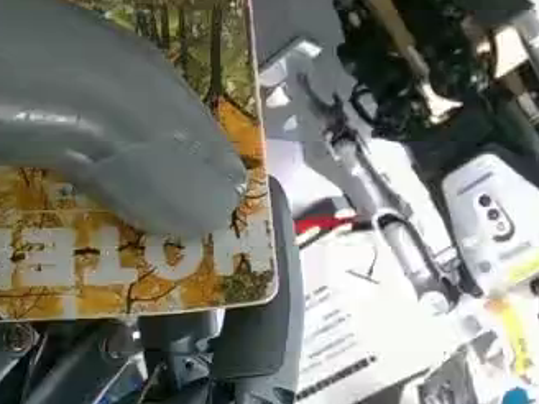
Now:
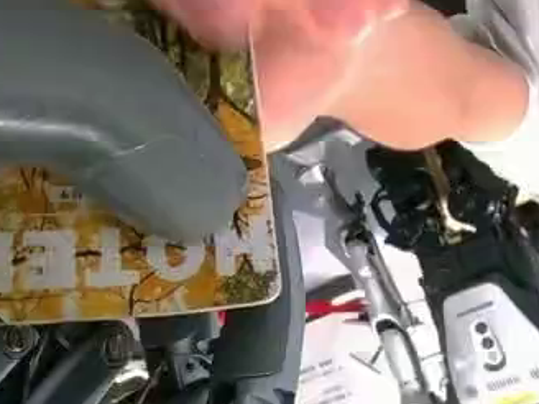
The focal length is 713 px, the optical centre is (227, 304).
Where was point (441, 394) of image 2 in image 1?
[453, 278]
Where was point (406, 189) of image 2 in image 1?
[384, 78]
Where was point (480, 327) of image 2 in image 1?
[483, 200]
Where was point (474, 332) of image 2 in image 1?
[478, 207]
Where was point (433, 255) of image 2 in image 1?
[422, 139]
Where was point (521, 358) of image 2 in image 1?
[530, 223]
